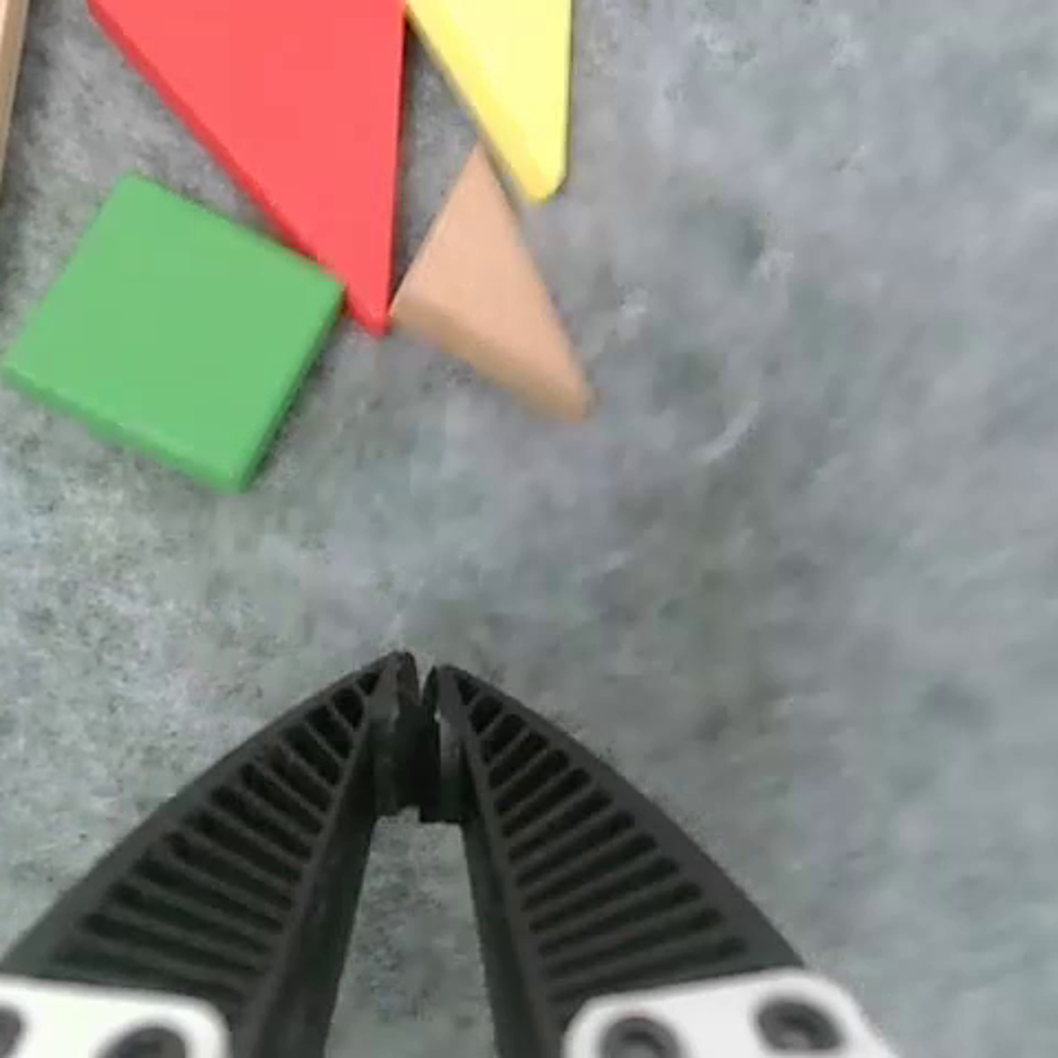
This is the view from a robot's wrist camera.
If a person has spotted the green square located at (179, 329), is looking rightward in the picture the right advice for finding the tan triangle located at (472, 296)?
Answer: yes
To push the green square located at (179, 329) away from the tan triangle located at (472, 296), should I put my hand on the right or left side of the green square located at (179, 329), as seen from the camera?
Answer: right
